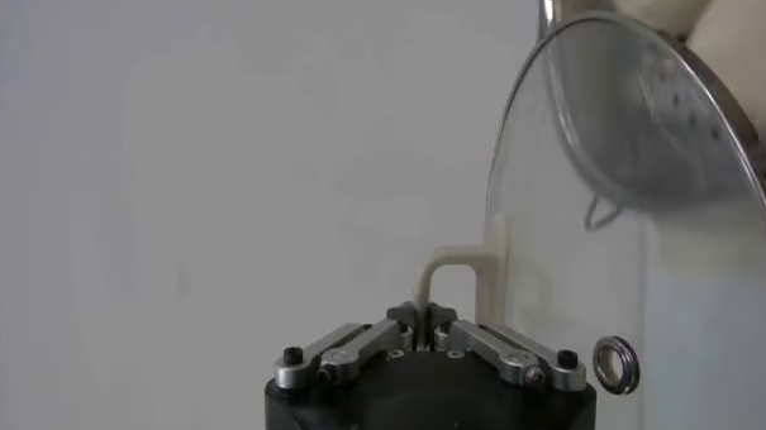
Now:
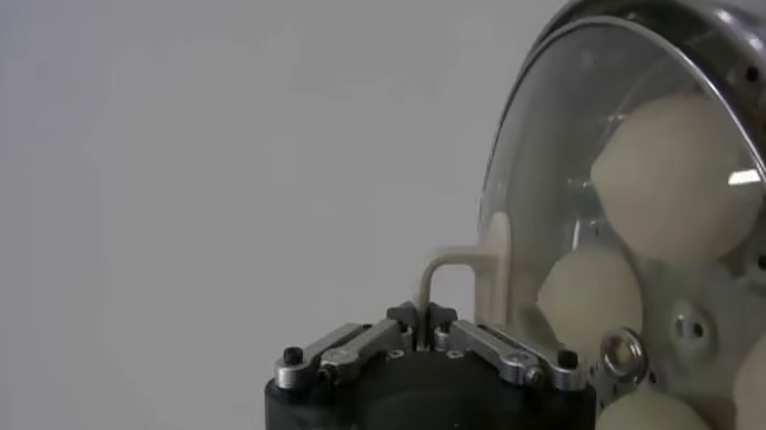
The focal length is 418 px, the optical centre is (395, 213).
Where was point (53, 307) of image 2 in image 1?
[86, 163]
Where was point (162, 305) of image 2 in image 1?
[195, 155]
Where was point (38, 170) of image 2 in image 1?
[58, 23]
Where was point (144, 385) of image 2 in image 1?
[183, 236]
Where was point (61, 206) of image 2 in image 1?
[85, 60]
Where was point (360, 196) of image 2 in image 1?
[389, 36]
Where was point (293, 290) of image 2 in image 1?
[326, 134]
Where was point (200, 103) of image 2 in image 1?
out of view
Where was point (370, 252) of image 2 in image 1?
[402, 92]
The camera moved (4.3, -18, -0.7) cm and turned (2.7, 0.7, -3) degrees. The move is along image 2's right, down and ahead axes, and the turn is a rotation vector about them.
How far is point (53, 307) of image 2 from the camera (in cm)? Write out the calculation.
Same point in image 1: (86, 163)
Lens distortion: small
Corrected for the turn = (86, 163) rotated by (-2.7, -0.7, 3) degrees = (82, 166)
Shift in y = 166 - 307 = -141 px
Pixels from centre = 166 - 213 = -47 px
Depth = (focal length * move down - pixels from centre * move ahead) / shift = (418 * (-18) - (-47) * (-0.7)) / (-141) = (-7524 - 32.9) / (-141) = -7556.9 / (-141) = 53.6 cm
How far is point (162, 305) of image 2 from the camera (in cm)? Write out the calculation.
Same point in image 1: (195, 155)
Lens distortion: small
Corrected for the turn = (195, 155) rotated by (-2.7, -0.7, 3) degrees = (193, 164)
Shift in y = 164 - 305 = -141 px
Pixels from centre = 164 - 213 = -49 px
Depth = (focal length * move down - pixels from centre * move ahead) / shift = (418 * (-18) - (-49) * (-0.7)) / (-141) = (-7524 - 34.3) / (-141) = -7558.3 / (-141) = 53.6 cm
